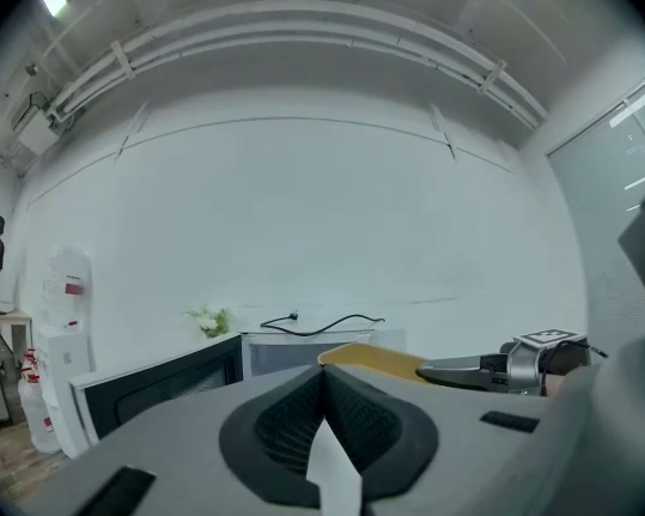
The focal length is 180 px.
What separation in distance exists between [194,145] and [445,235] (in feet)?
5.769

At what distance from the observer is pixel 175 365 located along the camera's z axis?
0.211 m

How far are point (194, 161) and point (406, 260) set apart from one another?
143.1 centimetres

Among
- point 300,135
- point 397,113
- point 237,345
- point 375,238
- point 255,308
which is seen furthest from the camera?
point 397,113

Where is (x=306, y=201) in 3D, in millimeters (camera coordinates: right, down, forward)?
(-83, -301, 946)

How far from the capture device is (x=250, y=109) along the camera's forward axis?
44.58 inches

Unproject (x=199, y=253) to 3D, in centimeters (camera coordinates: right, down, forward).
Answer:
(-62.7, -3.2, 82.4)

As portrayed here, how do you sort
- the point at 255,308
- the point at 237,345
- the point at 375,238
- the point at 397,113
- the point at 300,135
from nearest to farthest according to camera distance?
the point at 237,345 < the point at 255,308 < the point at 375,238 < the point at 300,135 < the point at 397,113

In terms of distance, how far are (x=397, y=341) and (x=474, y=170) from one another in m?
1.652

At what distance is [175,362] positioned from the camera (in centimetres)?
21.3

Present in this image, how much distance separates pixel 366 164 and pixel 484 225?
3.109ft

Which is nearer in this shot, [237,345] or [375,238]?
[237,345]

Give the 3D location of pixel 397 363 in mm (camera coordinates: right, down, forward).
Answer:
(102, 142, 209)

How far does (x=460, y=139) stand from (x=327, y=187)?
4.911 ft

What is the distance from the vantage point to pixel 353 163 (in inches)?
41.24

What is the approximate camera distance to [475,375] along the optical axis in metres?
0.122

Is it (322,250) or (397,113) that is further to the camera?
(397,113)

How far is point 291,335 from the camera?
46.6 centimetres

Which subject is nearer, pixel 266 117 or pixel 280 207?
pixel 280 207

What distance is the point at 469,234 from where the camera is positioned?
0.994m

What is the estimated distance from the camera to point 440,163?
3.762 ft

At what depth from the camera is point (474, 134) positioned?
138.4 centimetres

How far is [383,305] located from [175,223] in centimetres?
119.8
